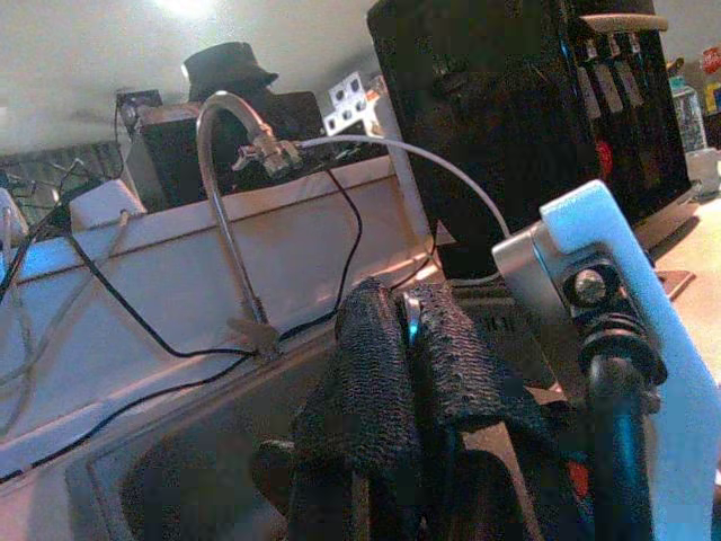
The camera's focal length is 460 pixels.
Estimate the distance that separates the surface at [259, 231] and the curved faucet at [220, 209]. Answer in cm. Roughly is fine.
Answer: roughly 10 cm
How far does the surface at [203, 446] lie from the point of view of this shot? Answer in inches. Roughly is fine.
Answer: Roughly 20 in.
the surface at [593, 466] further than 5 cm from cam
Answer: Yes
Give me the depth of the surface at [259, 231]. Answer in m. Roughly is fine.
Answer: Depth: 0.68 m.
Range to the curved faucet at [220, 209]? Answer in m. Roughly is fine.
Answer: Roughly 0.59 m from the viewpoint.
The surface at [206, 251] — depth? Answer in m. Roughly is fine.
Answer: It's roughly 0.63 m from the lens.
